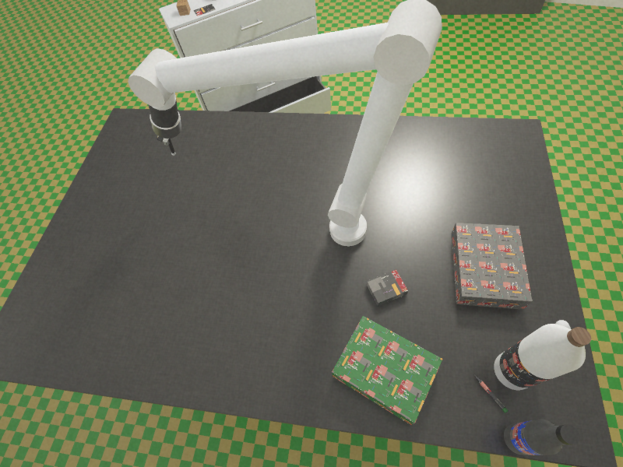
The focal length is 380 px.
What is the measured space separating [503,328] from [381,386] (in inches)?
14.14

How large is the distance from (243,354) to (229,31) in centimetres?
142.5

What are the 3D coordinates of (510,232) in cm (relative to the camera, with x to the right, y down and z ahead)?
(53.8, -0.3, 102.3)

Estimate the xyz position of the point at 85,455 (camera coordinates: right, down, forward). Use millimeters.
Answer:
(-928, 912, 1553)

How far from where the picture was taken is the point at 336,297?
3.408 ft

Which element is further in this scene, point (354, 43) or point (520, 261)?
point (520, 261)

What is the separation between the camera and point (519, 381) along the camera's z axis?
0.823 metres

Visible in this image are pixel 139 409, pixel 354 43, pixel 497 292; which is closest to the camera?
pixel 354 43

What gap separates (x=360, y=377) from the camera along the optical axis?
871mm

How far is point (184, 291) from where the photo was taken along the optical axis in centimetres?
109.0

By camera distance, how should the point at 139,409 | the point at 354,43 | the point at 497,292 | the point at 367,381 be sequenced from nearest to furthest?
1. the point at 354,43
2. the point at 367,381
3. the point at 497,292
4. the point at 139,409

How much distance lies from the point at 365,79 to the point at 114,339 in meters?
2.211

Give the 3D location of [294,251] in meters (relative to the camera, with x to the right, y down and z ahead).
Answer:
(-0.050, 0.054, 1.122)

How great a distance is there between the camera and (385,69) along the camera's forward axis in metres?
0.582

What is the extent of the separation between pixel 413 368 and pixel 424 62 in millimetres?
647

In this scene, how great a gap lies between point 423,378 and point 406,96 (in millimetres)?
608

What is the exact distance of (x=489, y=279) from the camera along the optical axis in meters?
0.962

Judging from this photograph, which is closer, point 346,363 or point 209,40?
point 346,363

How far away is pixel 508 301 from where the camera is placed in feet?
3.090

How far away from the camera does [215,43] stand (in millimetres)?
1710

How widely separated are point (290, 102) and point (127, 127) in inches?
40.75

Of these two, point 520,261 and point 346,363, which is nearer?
point 346,363

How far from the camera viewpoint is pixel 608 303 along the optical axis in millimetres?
1666
